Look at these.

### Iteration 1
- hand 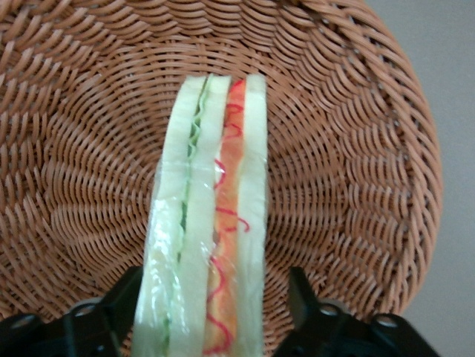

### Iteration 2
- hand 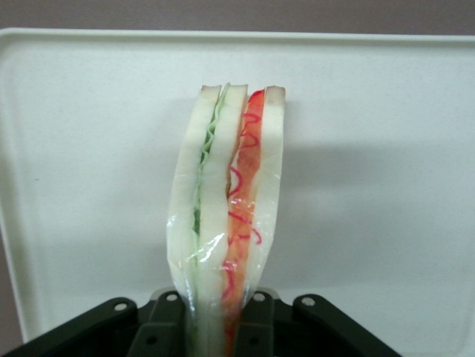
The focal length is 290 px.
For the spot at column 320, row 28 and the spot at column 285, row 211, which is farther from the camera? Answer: the spot at column 285, row 211
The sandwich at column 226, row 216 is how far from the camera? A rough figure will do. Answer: 12 centimetres
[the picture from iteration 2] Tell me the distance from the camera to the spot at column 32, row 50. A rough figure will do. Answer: 19 centimetres
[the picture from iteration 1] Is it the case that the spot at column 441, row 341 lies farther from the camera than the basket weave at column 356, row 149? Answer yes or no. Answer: yes
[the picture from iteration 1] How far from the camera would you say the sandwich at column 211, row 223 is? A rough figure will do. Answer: 12 centimetres
